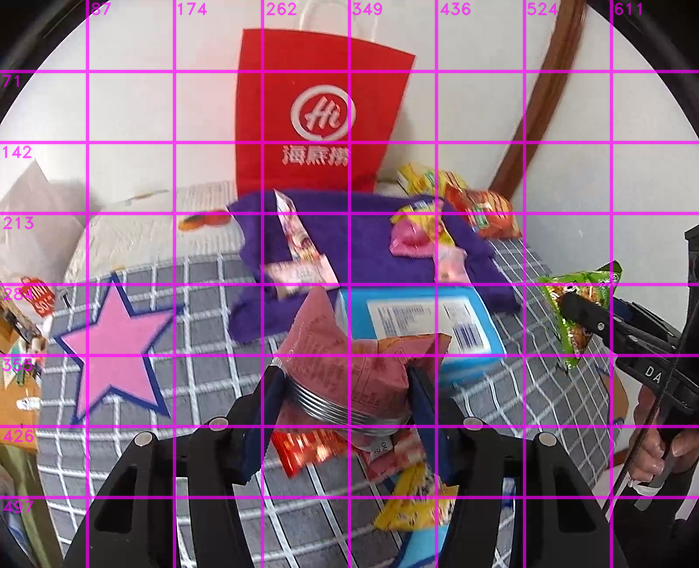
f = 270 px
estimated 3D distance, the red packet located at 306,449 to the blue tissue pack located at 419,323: 14.1 centimetres
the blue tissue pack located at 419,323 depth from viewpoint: 22.7 centimetres
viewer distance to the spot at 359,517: 16.4 centimetres
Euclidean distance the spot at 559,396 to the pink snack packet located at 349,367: 35.6 centimetres
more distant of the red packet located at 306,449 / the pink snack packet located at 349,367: The red packet
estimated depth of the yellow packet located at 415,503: 16.0 centimetres
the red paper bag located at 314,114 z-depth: 28.1 centimetres
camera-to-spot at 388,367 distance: 11.3 centimetres
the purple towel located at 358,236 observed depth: 37.2 centimetres
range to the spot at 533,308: 36.7 centimetres
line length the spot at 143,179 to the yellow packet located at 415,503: 58.7 centimetres
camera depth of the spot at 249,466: 6.5 centimetres
